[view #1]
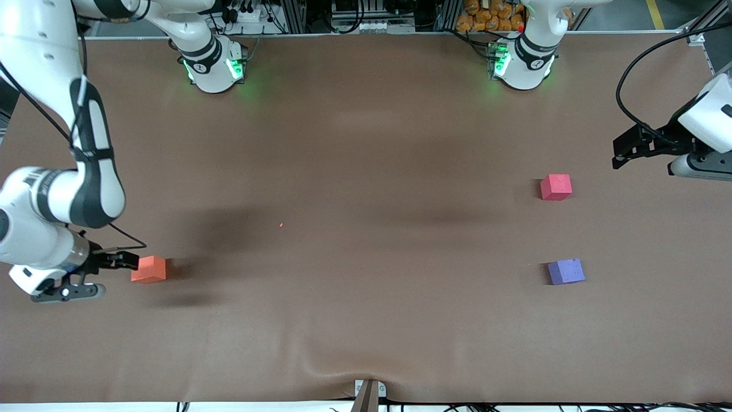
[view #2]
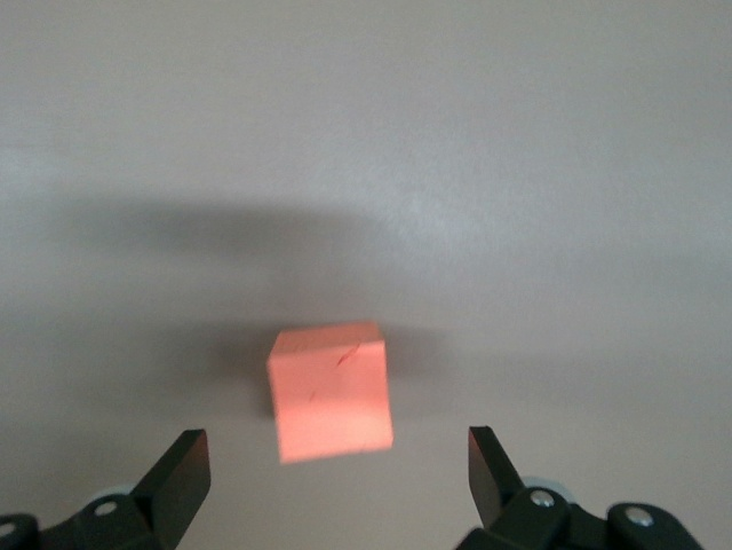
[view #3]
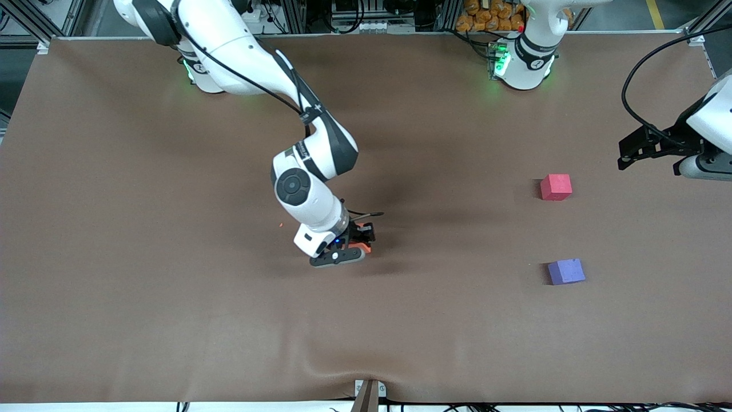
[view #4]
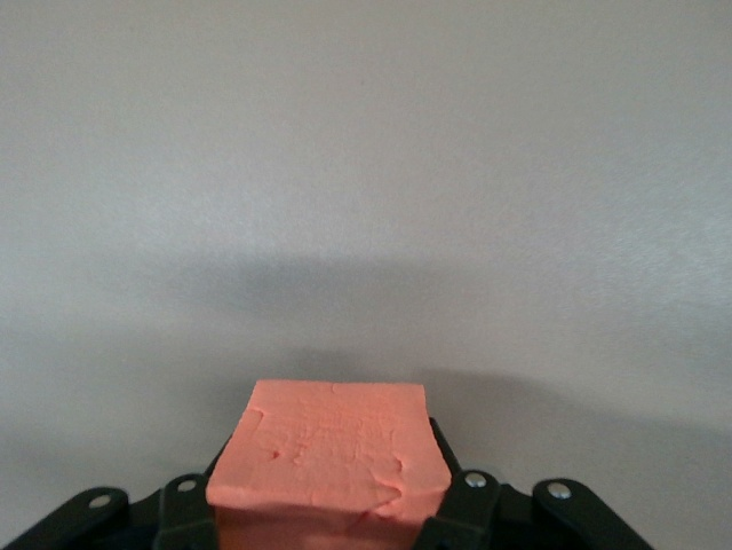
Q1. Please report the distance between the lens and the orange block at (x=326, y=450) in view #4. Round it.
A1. Roughly 12 cm.

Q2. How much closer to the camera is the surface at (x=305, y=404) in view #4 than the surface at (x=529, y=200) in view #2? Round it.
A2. 15 cm.

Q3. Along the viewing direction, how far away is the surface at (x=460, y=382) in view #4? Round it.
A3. Roughly 23 cm.

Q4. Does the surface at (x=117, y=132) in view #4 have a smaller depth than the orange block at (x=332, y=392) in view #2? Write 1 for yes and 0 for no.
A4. 0

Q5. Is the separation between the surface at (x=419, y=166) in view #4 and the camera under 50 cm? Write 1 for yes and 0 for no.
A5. 1

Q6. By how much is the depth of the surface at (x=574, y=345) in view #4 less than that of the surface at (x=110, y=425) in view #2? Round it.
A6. 7 cm.

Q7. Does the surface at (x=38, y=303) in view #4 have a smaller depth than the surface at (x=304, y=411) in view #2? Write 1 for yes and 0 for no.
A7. 0

